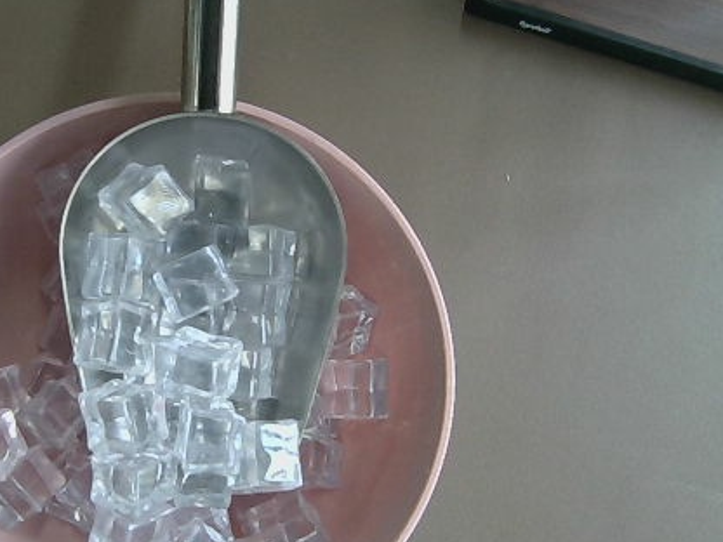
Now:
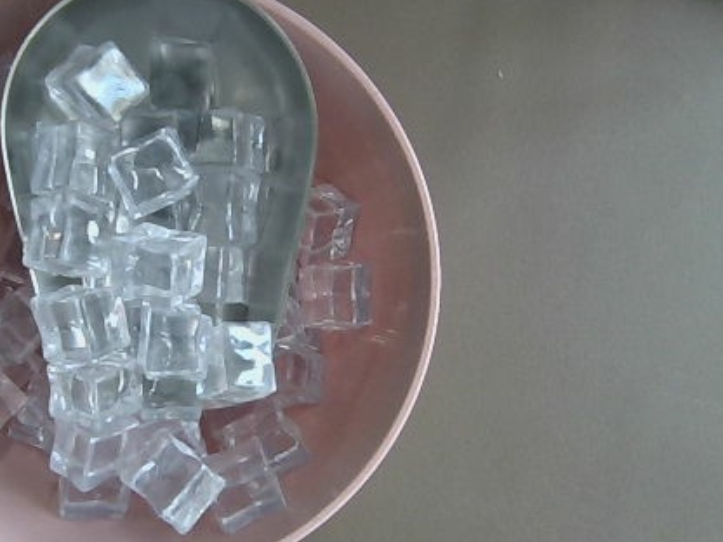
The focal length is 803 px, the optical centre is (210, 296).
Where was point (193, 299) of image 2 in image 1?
[228, 399]
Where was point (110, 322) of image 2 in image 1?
[151, 417]
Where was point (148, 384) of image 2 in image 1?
[182, 473]
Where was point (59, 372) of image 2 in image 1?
[102, 462]
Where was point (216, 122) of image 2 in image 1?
[253, 237]
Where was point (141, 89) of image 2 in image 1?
[187, 206]
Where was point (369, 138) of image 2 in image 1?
[390, 251]
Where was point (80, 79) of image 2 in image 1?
[133, 199]
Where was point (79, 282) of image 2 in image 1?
[120, 376]
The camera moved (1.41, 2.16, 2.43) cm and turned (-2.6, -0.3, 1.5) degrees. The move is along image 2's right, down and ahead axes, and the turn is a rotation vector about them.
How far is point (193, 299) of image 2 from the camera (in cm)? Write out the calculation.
Match in image 1: (228, 399)
Lens distortion: small
Corrected for the turn = (228, 399) rotated by (2.6, 0.3, -1.5) degrees = (234, 362)
Disparity in y = 362 - 299 = 63 px
Pixels from centre = 362 - 296 = 66 px
Depth = (focal length · move down - pixels from centre · move ahead) / disparity = (803 · 2.16 - 66 · 2.43) / 63 = (1734.48 - 160.38) / 63 = 1574.1 / 63 = 25.0 cm
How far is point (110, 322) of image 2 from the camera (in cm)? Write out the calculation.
Match in image 1: (151, 417)
Lens distortion: small
Corrected for the turn = (151, 417) rotated by (2.6, 0.3, -1.5) degrees = (158, 381)
Disparity in y = 381 - 322 = 59 px
Pixels from centre = 381 - 296 = 85 px
Depth = (focal length · move down - pixels from centre · move ahead) / disparity = (803 · 2.16 - 85 · 2.43) / 59 = (1734.48 - 206.55) / 59 = 1527.93 / 59 = 25.9 cm
